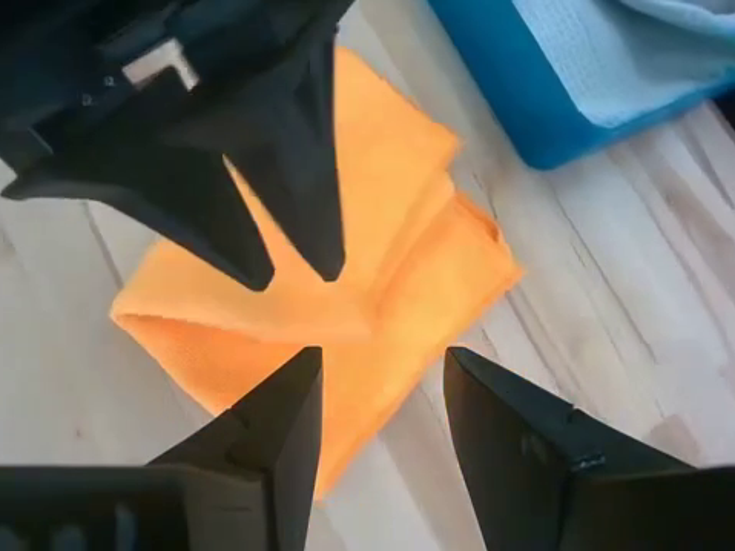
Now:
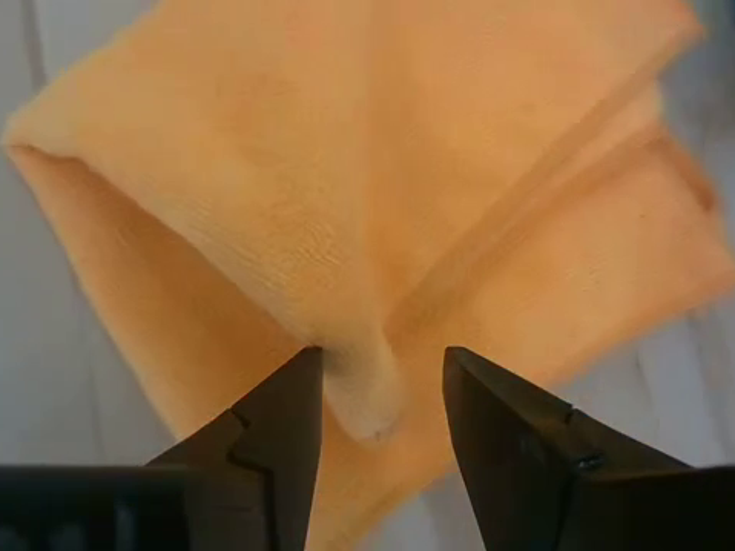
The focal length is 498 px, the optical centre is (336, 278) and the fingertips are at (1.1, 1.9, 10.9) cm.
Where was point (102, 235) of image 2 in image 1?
[181, 352]
